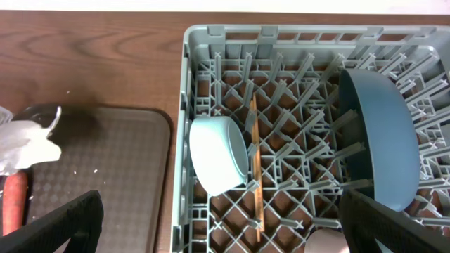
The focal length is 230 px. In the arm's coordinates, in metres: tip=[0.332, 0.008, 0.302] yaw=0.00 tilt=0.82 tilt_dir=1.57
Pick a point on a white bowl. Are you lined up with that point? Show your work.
White bowl: at (219, 157)
Spot straight below the gripper: (222, 216)
Error right in the picture ≈ -0.004 m
Error up in the picture ≈ 0.070 m
Picture right, in the arm's axes = (cos(yaw), sin(yaw)) = (cos(0.00), sin(0.00)) = (1.000, 0.000)
Picture up, in the arm's axes = (-sin(yaw), cos(yaw)) = (0.000, 1.000)
Move = error right · picture right + error up · picture up = -0.004 · (1.000, 0.000) + 0.070 · (0.000, 1.000) = (-0.004, 0.070) m
Goal = tip + move = (0.332, 0.008) + (-0.004, 0.070) = (0.328, 0.078) m
Length of the move = √((-0.004)² + 0.070²) = 0.070 m
Lined up (within 0.02 m)? 0.070 ≥ 0.02, so no
